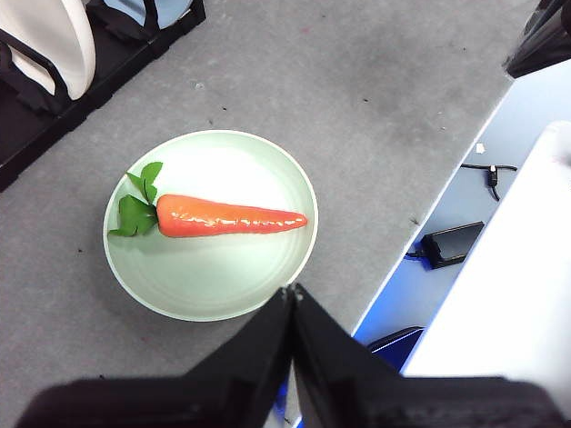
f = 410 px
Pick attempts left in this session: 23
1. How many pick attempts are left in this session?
There are 23 pick attempts left.
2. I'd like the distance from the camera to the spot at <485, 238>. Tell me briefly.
Relative to the camera, the spot at <485, 238> sits at a depth of 0.395 meters.
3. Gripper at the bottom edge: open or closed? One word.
Closed
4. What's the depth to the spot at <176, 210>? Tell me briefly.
The camera sees the spot at <176, 210> at a depth of 0.390 meters.
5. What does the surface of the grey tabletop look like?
It's mottled grey with small dark specks, a bit like concrete.
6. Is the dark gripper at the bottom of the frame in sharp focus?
No, it's blurry compared with the tabletop.
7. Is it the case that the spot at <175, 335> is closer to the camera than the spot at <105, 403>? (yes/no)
no
